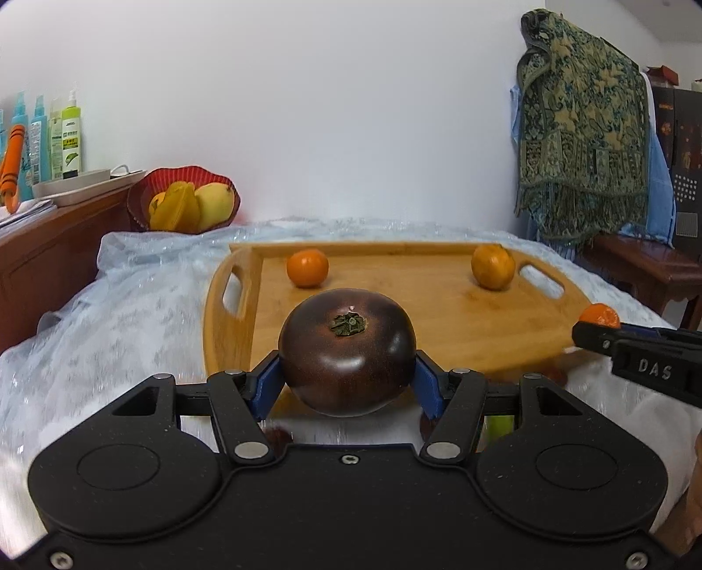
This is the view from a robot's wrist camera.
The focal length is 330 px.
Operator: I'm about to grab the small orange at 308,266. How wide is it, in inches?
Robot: about 1.6 in
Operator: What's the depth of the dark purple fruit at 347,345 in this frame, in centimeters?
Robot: about 12.4 cm
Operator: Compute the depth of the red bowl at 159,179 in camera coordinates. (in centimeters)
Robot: about 56.4 cm
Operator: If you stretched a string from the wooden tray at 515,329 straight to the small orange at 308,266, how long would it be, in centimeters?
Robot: about 20.5 cm
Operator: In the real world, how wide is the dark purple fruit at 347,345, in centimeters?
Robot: about 5.7 cm
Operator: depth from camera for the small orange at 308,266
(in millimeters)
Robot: about 311 mm
